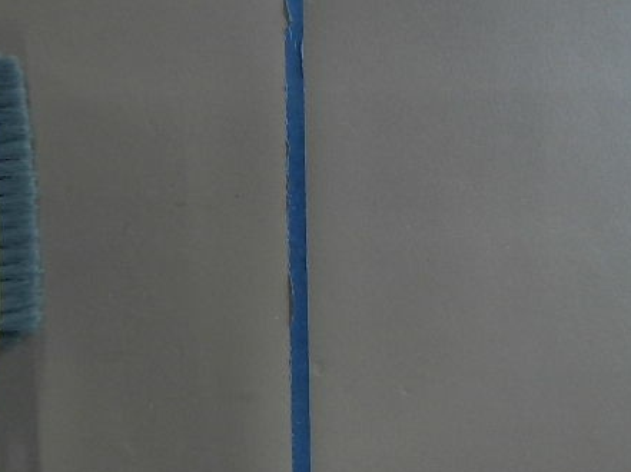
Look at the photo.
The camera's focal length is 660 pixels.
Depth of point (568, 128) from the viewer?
Approximately 34.9 cm
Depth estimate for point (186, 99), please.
Approximately 35.9 cm
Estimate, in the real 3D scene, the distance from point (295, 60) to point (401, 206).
Approximately 9.7 cm
